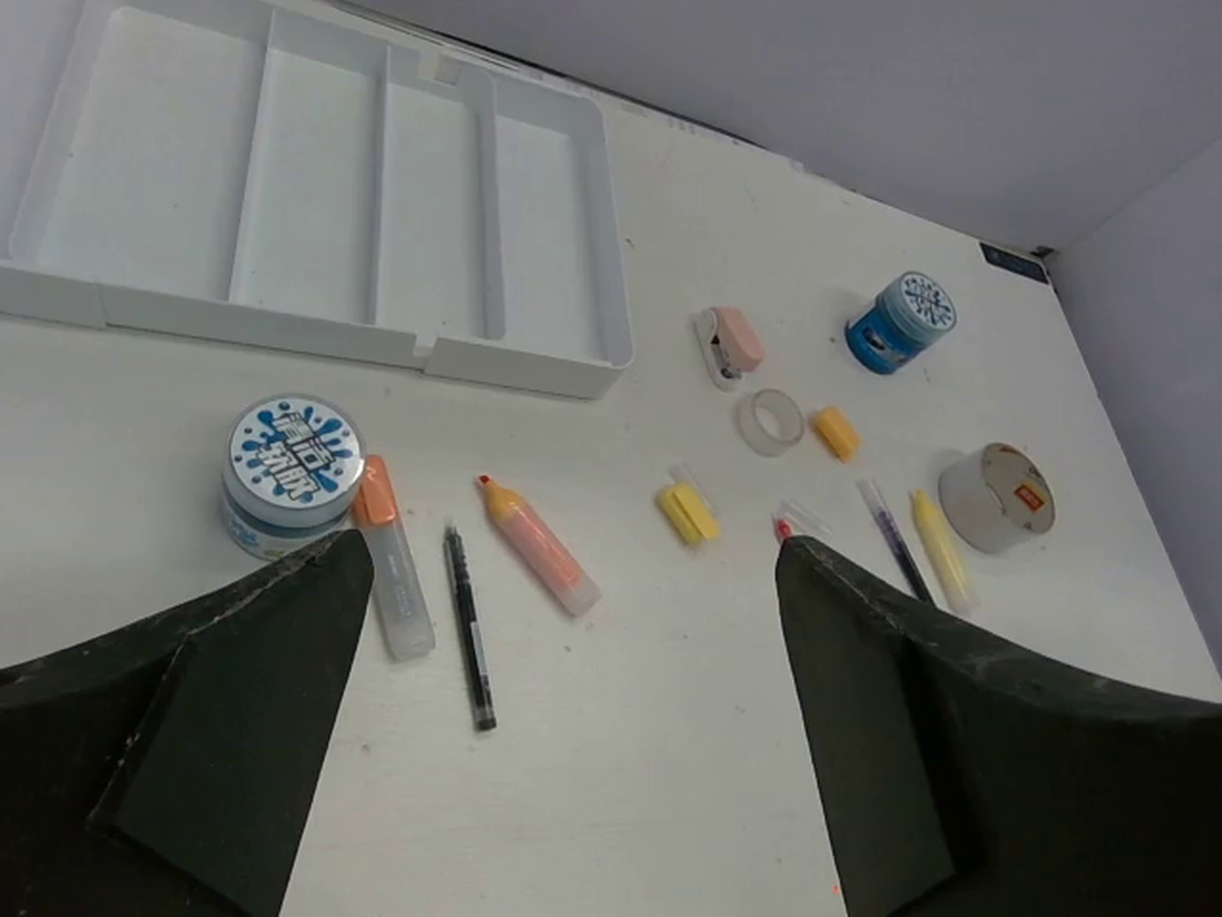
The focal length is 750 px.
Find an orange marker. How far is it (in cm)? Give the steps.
Location: (520, 524)
Edges: (480, 477), (590, 607)
Apparent size = √((590 − 480)² + (607 − 477)²) = 170 px
True size ≈ 10.3 cm
Depth = focal length × true size ÷ apparent size = 750 × 10.3 ÷ 170 = 45.4 cm
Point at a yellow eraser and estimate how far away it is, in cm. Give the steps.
Location: (829, 421)
Edges: (819, 413), (854, 451)
Apparent size = √((854 − 819)² + (451 − 413)²) = 52 px
True size ≈ 4.1 cm
Depth = focal length × true size ÷ apparent size = 750 × 4.1 ÷ 52 = 59.1 cm
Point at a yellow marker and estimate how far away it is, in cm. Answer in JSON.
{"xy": [930, 524], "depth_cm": 60.6}
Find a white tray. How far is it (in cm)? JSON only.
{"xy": [231, 170], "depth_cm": 48.4}
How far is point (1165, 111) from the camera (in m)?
0.78
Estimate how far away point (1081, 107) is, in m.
0.77
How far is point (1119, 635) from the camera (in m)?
0.66
